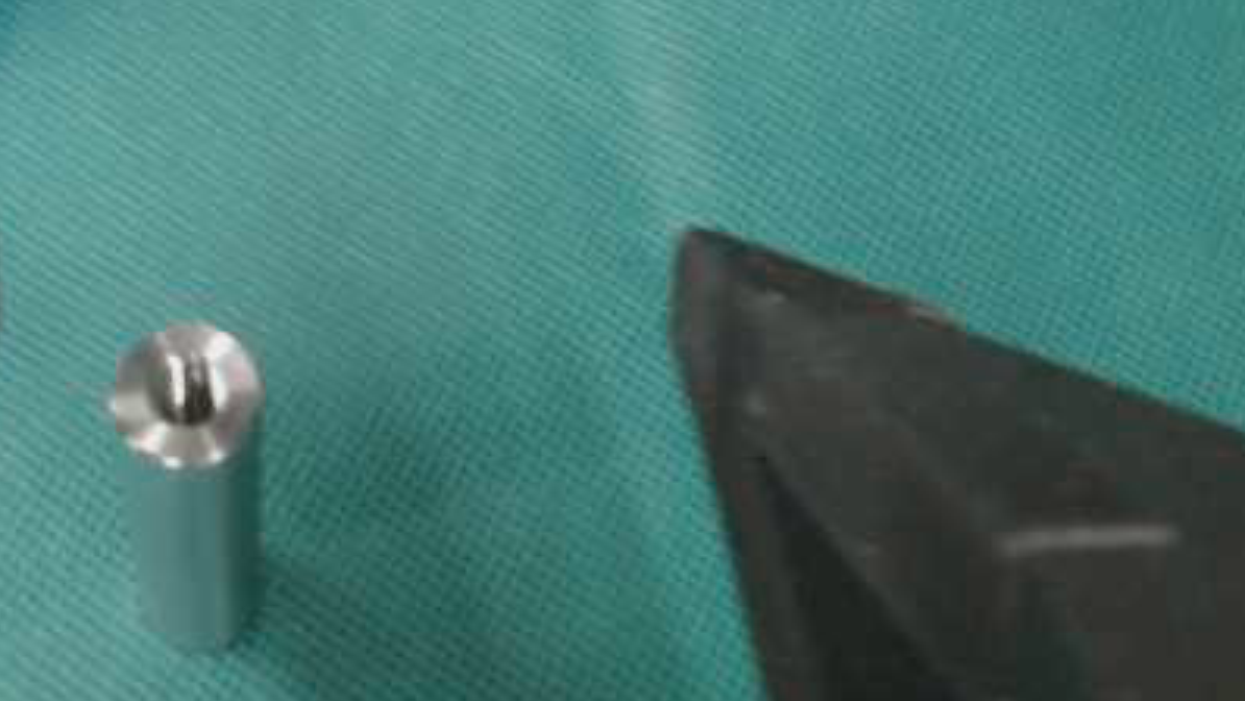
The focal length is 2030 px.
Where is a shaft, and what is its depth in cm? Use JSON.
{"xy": [192, 483], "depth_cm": 15.6}
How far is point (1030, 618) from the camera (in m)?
0.10
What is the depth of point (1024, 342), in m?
0.21
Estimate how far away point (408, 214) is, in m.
0.22
